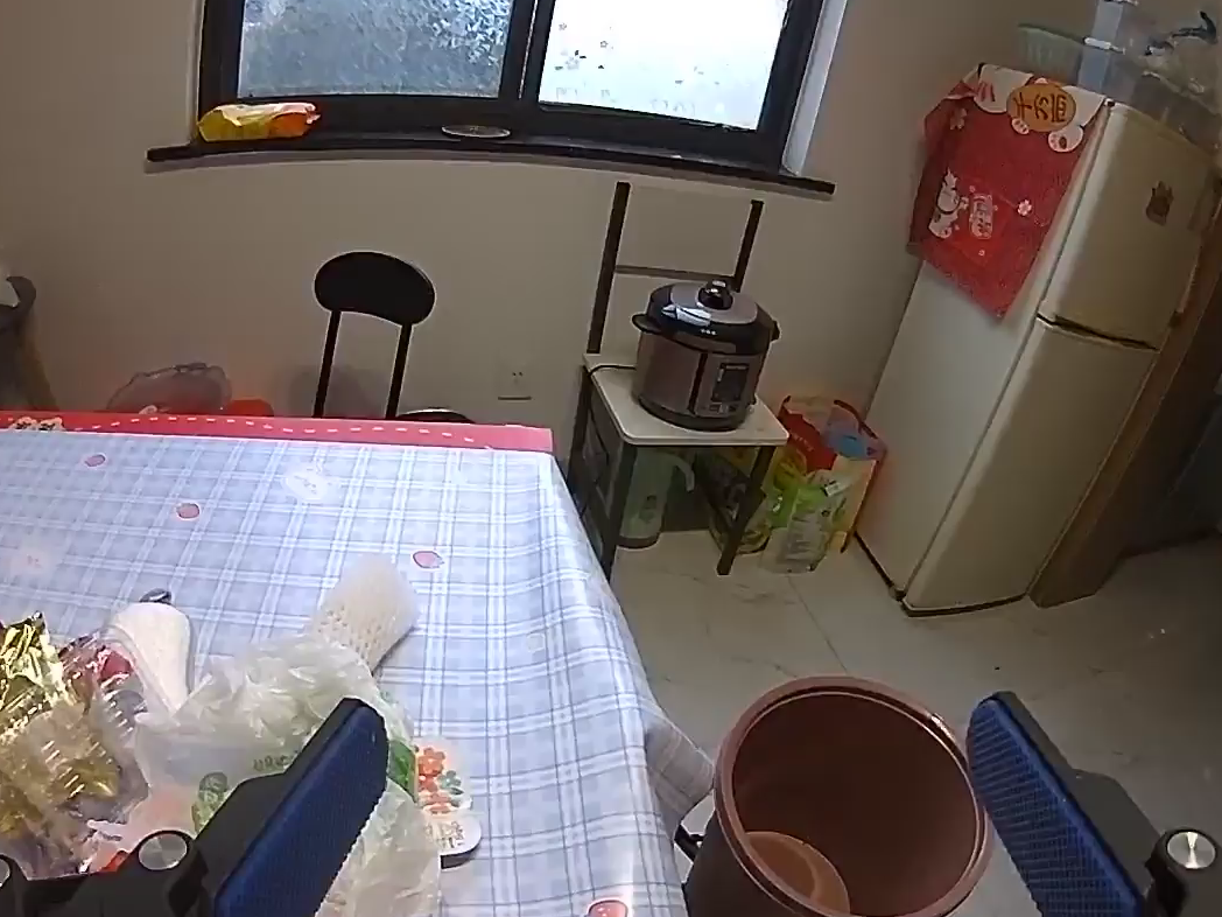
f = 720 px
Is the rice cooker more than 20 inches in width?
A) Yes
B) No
B)
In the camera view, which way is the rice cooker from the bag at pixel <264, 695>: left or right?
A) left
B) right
B)
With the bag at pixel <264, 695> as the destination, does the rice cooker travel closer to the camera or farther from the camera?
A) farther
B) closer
B)
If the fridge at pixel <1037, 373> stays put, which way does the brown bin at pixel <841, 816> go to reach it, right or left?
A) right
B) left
A)
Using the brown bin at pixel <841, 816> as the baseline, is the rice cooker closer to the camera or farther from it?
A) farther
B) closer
A)
